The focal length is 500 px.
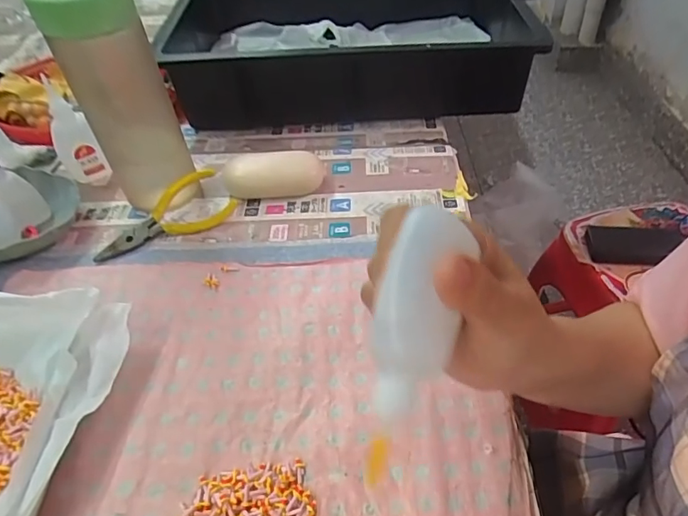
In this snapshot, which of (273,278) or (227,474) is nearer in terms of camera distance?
(227,474)

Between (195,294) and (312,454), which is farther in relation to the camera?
(195,294)

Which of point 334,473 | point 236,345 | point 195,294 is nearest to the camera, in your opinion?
point 334,473

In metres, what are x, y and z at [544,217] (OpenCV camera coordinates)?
(0.549, -0.108, 1.315)

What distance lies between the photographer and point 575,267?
2.788 ft

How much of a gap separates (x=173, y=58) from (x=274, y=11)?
33.0 centimetres

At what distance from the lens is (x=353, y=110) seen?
63.5 cm

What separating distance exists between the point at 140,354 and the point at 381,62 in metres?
0.404

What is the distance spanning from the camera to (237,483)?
0.296 meters

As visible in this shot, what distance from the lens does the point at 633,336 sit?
1.016ft

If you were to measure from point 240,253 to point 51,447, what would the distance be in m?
0.206

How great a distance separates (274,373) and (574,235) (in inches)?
27.37

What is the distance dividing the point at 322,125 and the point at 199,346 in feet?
1.210

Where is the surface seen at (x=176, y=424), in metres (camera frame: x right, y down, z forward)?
(-0.111, 0.113, 0.338)

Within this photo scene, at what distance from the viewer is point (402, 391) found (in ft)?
0.575

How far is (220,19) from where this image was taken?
2.844ft

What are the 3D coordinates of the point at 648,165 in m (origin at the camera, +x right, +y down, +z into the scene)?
(1.192, -0.361, 1.863)

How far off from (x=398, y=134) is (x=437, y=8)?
0.326 metres

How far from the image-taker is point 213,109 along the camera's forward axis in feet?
2.132

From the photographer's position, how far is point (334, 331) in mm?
381

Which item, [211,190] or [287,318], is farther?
[211,190]

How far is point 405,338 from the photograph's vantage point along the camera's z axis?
0.584 ft

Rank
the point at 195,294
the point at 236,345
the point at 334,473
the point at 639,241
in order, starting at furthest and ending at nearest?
1. the point at 639,241
2. the point at 195,294
3. the point at 236,345
4. the point at 334,473
